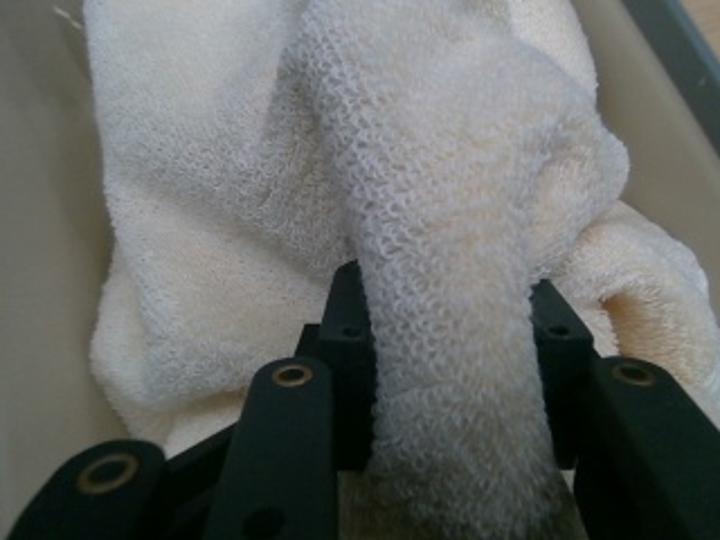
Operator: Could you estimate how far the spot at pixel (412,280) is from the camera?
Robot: About 7.9 centimeters
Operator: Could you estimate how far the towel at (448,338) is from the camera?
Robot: About 7.6 centimeters
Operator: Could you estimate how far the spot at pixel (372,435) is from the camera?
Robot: About 8.0 centimeters
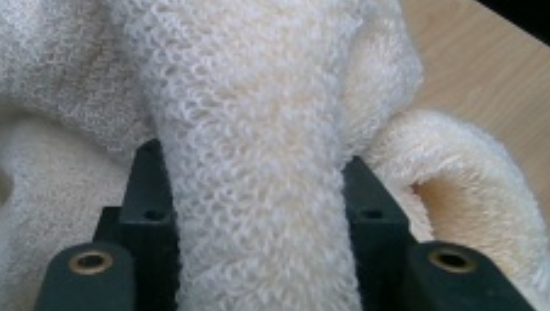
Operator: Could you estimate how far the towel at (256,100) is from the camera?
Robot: About 8.1 centimeters
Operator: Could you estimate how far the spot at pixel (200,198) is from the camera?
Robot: About 7.9 centimeters
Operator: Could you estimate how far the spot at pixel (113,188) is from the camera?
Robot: About 11.9 centimeters
